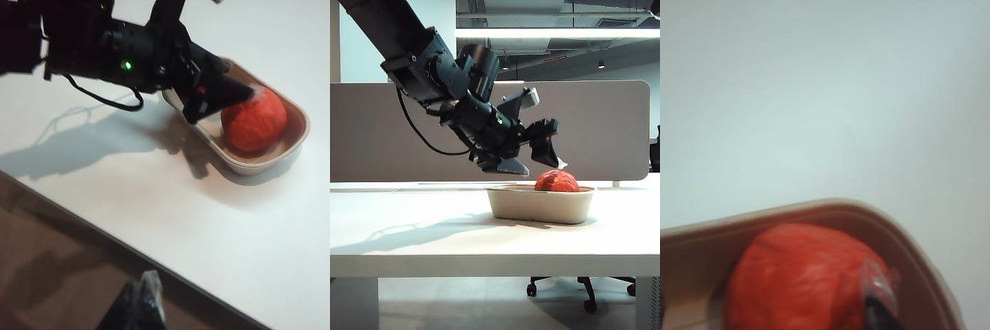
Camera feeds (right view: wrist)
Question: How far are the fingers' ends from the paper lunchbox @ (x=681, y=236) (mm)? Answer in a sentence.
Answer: It measures 66 millimetres.

